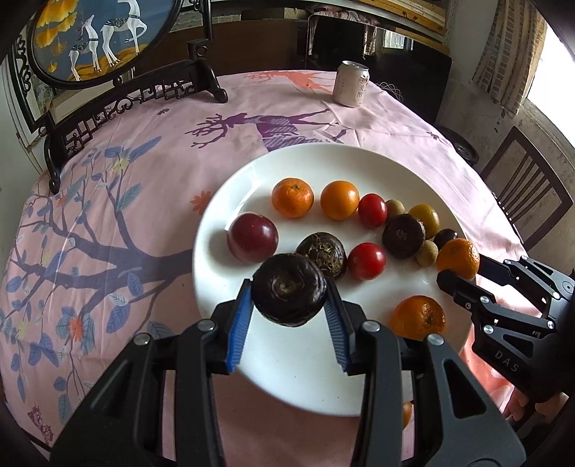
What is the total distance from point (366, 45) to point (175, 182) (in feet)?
3.824

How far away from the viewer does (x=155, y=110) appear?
0.356 m

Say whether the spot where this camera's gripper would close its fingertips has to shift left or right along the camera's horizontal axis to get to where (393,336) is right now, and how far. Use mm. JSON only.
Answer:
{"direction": "right", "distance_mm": 39}

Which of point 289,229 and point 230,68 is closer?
point 289,229

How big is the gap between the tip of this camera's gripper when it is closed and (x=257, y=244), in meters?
0.043

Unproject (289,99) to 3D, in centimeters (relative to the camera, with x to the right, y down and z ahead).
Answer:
(0.5, -25.1, 38.0)

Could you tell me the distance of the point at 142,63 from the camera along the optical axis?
26.56 inches

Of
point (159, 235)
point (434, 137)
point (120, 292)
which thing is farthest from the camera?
point (434, 137)

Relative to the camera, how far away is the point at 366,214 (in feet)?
0.646

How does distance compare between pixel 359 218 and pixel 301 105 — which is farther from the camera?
pixel 301 105

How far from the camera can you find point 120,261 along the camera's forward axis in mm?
173

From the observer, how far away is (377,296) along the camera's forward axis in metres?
0.171

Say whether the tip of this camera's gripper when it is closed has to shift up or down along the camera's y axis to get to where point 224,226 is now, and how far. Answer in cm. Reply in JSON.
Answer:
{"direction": "up", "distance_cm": 3.6}

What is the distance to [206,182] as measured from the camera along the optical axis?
0.229m

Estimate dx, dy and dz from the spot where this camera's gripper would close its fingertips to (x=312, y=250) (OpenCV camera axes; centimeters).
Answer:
(1.9, -1.8, 3.3)

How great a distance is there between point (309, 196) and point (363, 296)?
3.89 inches

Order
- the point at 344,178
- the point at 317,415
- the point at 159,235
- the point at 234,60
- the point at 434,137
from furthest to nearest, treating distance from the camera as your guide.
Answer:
the point at 234,60 > the point at 434,137 > the point at 344,178 > the point at 159,235 > the point at 317,415

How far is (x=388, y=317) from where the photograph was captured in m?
0.160

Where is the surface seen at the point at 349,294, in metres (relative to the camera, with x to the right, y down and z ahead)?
(0.051, 0.054, 0.171)

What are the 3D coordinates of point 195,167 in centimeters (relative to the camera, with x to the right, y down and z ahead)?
(-10.9, -7.1, 24.1)

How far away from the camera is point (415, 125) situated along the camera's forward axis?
35.8cm

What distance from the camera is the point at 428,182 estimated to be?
266mm

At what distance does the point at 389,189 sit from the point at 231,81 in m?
0.450

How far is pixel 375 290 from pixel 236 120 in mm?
310

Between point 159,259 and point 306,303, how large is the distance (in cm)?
14.8

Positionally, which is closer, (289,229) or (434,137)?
(289,229)
